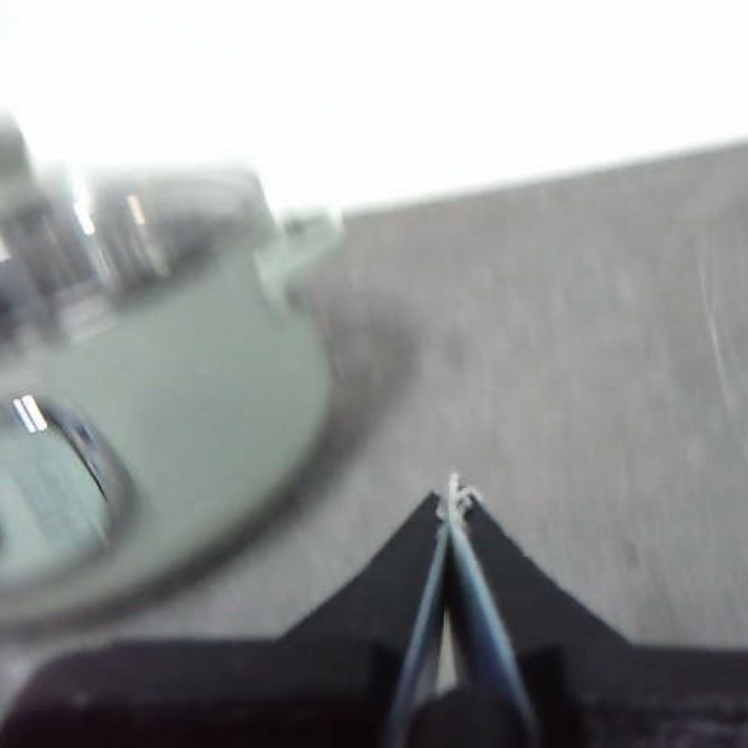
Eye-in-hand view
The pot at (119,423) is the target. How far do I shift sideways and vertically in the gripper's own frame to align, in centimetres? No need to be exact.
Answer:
Move 13 cm to the left and 5 cm down.
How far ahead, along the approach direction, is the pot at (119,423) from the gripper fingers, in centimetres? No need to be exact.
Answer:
Looks like 13 cm.
